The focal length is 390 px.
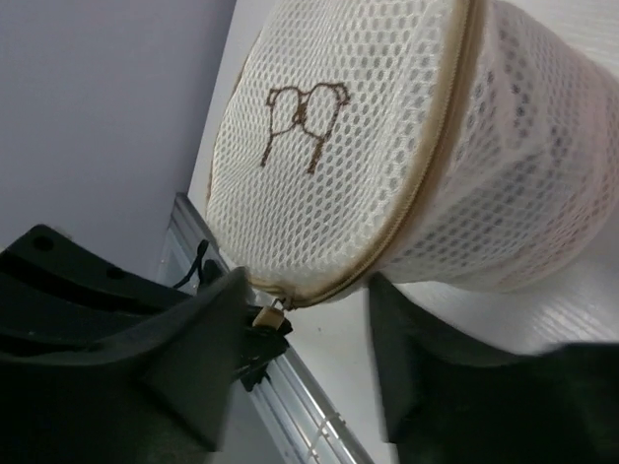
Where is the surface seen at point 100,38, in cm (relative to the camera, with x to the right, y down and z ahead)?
(-29.4, -27.1, 54.3)

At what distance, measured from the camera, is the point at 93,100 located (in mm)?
576

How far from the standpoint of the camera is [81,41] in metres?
0.535

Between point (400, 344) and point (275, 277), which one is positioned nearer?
point (400, 344)

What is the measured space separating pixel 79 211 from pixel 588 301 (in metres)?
0.691

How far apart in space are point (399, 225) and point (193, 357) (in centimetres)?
6.8

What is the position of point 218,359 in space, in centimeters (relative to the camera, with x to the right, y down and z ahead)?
(-2.4, 3.4, 10.5)

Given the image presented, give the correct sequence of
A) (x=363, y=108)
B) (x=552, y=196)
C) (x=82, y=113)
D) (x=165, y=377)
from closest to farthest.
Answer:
(x=165, y=377), (x=363, y=108), (x=552, y=196), (x=82, y=113)

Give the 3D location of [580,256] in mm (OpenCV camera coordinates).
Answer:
(148, 14, 207)

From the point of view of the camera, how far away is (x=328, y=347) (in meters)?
0.372

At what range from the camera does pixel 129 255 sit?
0.724 meters

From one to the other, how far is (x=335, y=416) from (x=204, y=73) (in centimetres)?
54.8

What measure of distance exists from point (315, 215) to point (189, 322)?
0.065 m

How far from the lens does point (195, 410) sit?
87mm

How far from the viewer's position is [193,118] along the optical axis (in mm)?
661

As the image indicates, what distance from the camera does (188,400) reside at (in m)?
0.082

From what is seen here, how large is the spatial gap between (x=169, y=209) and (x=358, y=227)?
2.150 feet

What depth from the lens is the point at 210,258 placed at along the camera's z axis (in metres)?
0.584

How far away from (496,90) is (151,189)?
0.663m

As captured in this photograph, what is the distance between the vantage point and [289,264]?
0.149m

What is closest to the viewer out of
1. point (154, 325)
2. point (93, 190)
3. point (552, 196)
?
point (154, 325)

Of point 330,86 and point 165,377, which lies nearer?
point 165,377

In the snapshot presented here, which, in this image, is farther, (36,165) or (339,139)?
(36,165)
